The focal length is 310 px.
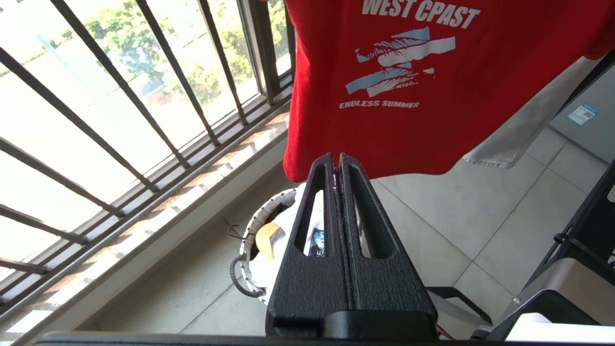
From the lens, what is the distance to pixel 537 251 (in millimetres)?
1192

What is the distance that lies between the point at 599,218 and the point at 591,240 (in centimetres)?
3.6

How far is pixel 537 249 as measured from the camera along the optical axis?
46.99 inches

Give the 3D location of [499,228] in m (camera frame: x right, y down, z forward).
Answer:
(0.767, 0.201, 1.226)

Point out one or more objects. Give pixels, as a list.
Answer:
- pale cloth [518,129]
- garment [432,96]

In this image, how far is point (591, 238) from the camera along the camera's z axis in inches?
15.45

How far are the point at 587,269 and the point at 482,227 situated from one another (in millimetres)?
924

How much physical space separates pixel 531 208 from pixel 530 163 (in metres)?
0.217

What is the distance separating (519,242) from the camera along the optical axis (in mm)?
1207

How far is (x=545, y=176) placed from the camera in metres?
1.324

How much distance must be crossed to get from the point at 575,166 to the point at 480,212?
51.8 centimetres

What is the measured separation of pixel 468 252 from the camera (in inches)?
46.63

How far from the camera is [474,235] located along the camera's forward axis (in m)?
1.210

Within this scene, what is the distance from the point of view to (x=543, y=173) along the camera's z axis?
1331mm

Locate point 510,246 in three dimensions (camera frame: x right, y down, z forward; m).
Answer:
(0.794, 0.270, 1.201)
